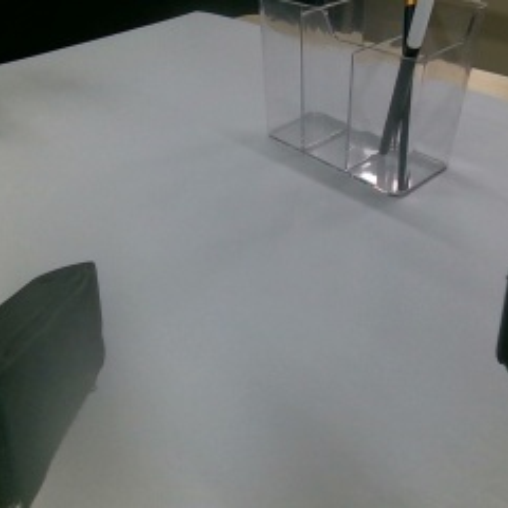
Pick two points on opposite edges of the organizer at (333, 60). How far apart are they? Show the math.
Physical span ~ 13.1 cm
Opposite edges: (267, 97), (462, 97)
Span in the image = 462 - 267 = 195 px
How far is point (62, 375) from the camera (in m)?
0.08
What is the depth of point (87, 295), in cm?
8.6
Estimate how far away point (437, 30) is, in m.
0.27
